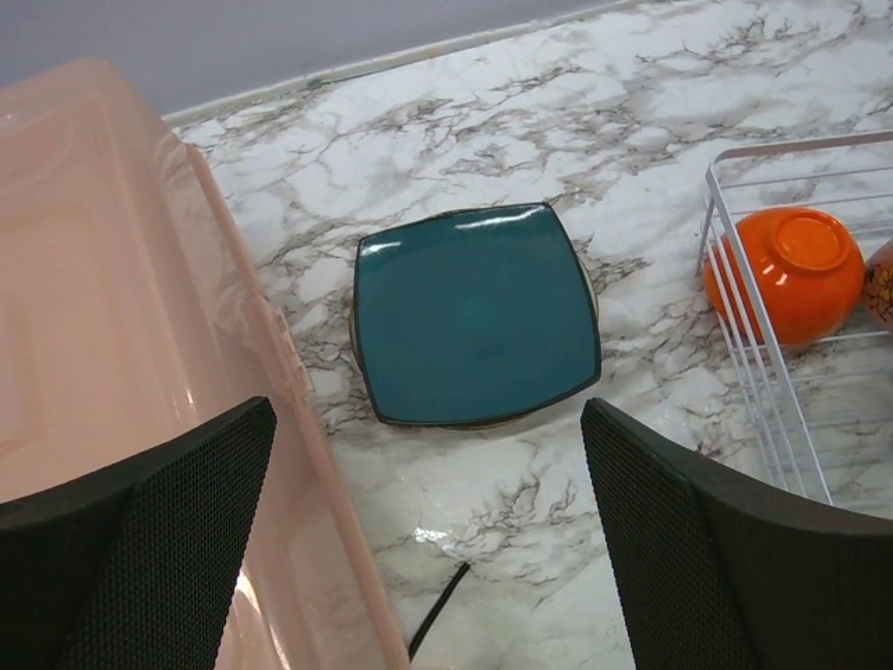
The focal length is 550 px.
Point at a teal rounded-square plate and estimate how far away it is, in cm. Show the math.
Location: (475, 314)
Opposite edges: (352, 337), (595, 297)
Span in the image = √((595 - 352)² + (337 - 297)²) = 246 px
Physical span ≈ 19.4 cm
Distance from the camera = focal length × physical span / span in the image = 550 × 19.4 / 246 = 43.4 cm
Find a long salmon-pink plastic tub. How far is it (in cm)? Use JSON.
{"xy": [98, 321], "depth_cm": 25.9}
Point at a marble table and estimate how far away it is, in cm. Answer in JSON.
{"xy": [461, 155], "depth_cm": 55.2}
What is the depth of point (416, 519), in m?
0.41
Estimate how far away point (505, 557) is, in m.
0.39
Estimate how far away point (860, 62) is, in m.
0.56
